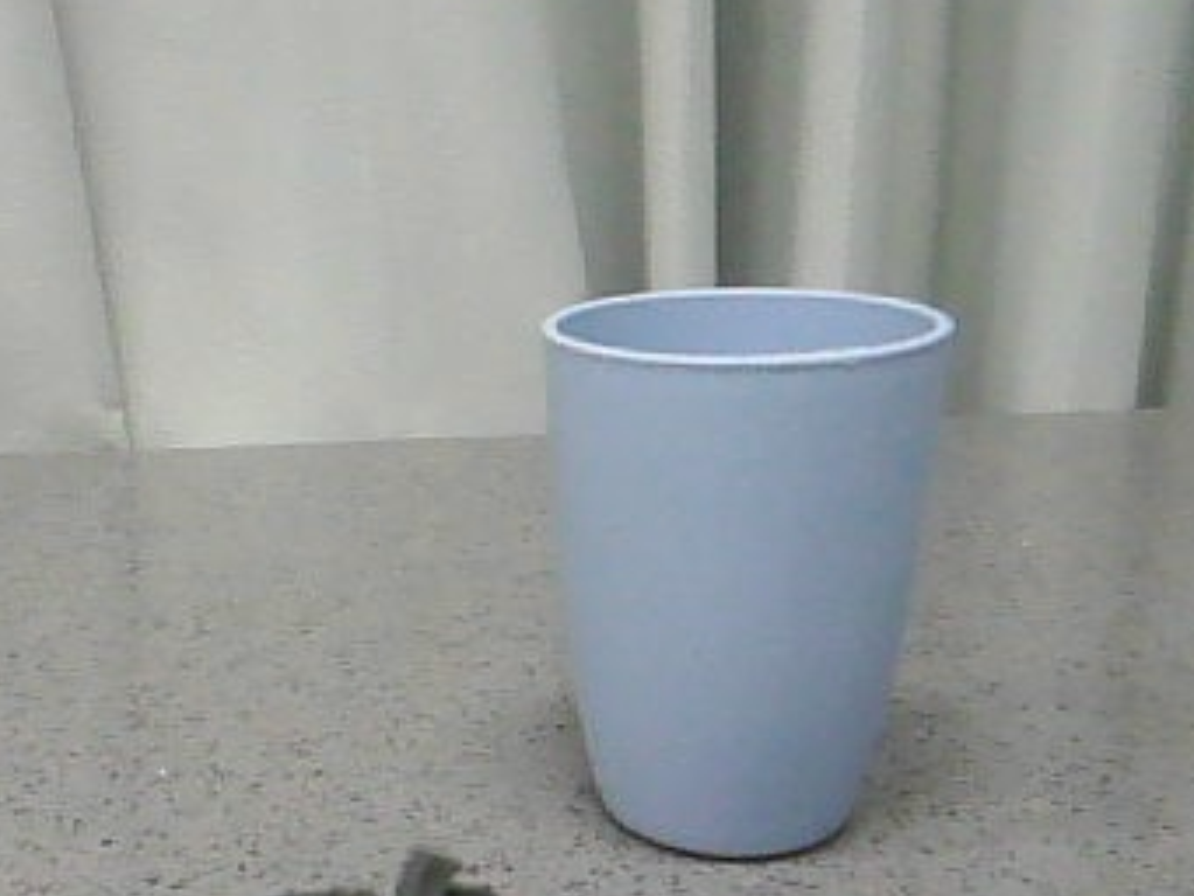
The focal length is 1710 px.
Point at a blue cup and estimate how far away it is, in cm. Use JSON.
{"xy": [740, 435], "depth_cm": 30.5}
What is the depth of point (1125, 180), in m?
0.678
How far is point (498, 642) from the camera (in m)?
0.473
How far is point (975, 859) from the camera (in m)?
0.347
